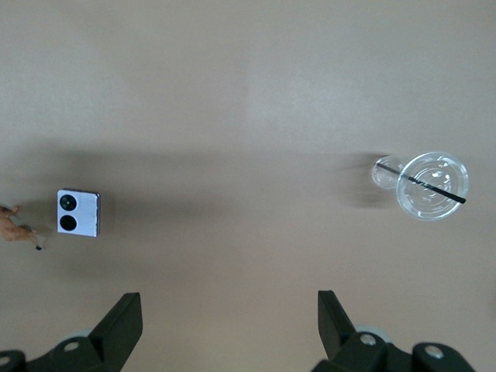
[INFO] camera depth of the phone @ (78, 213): 55.7 cm
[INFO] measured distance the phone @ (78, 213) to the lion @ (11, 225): 11.9 cm
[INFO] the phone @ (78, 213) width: 8.1 cm
